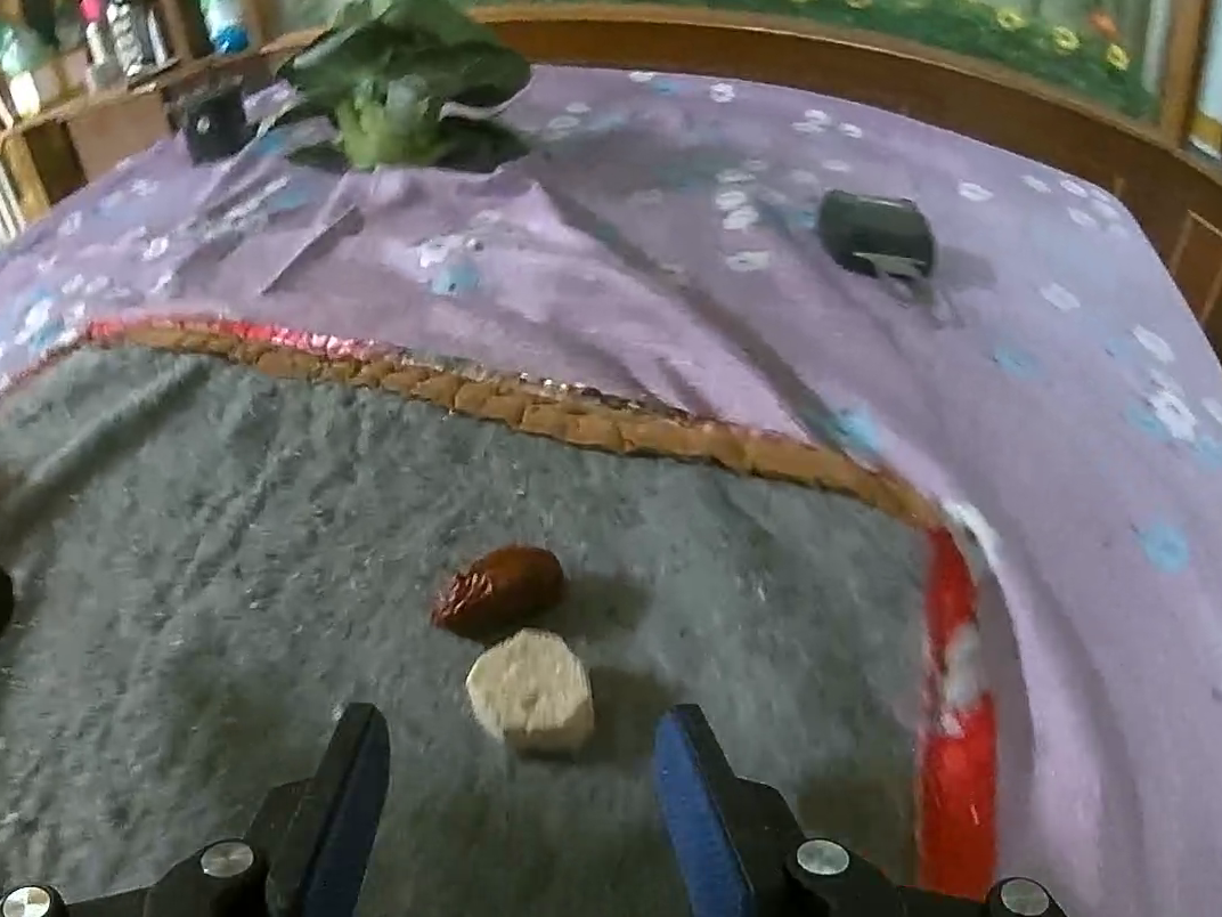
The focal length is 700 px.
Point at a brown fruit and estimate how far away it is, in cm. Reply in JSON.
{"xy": [514, 582], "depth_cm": 16.3}
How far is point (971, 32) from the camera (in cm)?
74.1
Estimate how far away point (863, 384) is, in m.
0.220
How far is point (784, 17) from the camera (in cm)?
86.5
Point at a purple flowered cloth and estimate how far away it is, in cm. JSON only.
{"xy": [1052, 397], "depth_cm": 20.8}
